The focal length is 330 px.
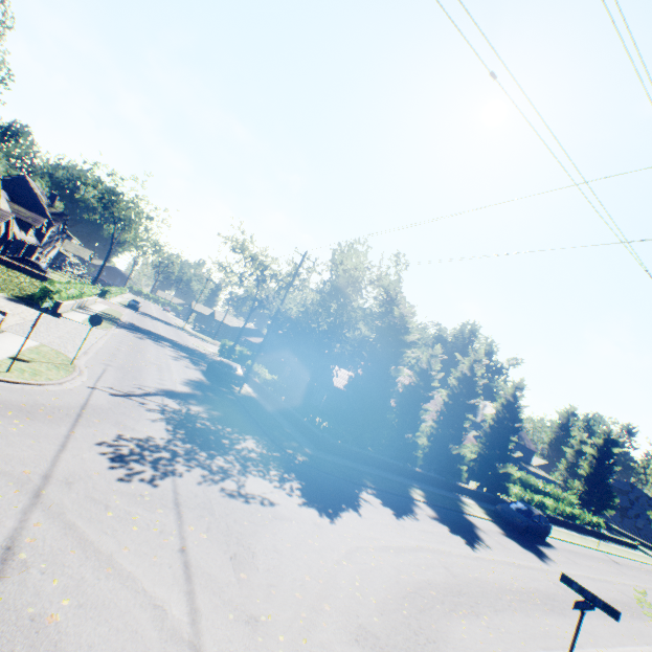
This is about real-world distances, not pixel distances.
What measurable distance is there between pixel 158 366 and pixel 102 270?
55443mm

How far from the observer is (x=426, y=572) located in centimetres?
1031

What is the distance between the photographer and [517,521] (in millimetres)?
21472

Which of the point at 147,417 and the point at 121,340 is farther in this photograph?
the point at 121,340

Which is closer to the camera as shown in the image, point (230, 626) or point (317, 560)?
point (230, 626)

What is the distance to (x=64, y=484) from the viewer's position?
687cm

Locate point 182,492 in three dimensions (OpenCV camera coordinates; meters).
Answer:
(-3.65, 4.26, 8.57)

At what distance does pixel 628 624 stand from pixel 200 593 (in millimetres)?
18735

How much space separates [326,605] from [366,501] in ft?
25.9

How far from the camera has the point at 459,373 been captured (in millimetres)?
26407

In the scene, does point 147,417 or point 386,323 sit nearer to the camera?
point 147,417

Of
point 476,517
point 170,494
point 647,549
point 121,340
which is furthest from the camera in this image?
point 647,549

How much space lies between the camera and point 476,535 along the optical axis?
16854 mm

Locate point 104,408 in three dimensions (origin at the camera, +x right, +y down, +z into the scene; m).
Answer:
(-7.54, 2.83, 11.41)

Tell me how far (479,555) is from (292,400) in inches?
588

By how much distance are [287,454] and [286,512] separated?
18.7 feet

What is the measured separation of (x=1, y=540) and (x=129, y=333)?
28227mm

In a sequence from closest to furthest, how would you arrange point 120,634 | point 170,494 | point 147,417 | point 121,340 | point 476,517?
point 120,634
point 170,494
point 147,417
point 476,517
point 121,340

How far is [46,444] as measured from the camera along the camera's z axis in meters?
7.92

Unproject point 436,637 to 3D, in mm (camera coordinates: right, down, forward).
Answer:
(2448, 6889, 7448)

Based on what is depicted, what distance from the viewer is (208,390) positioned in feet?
70.8

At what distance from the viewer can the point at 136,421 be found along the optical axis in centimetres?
1161

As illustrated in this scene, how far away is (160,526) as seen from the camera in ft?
22.7
